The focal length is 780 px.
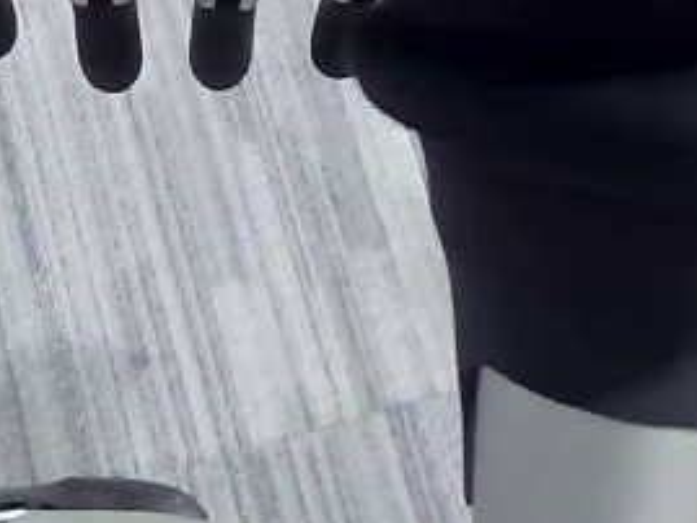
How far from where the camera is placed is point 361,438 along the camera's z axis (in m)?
0.556

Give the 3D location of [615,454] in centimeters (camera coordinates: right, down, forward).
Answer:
(2.5, 1.8, 7.9)

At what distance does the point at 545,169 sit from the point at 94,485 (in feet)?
1.574

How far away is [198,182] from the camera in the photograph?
1.775 ft

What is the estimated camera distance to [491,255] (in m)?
0.070

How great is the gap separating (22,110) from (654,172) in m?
0.521

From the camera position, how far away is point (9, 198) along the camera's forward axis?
19.63 inches

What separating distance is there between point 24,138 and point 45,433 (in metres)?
0.195

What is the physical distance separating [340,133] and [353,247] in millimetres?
86

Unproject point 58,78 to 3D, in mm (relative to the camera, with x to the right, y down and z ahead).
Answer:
(-203, -127, 518)

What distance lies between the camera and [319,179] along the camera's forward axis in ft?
1.874

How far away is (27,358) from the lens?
492mm

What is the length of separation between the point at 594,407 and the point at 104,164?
19.35 inches

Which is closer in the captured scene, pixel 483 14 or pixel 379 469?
pixel 483 14

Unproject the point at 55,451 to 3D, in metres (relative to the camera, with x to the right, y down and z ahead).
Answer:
(-0.186, 0.121, 0.491)

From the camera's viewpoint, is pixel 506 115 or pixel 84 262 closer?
pixel 506 115

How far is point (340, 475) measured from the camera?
0.548 meters

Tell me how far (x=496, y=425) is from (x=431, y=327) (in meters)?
0.504

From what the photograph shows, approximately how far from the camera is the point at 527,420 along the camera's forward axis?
0.263 feet

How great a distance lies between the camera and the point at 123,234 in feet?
1.707
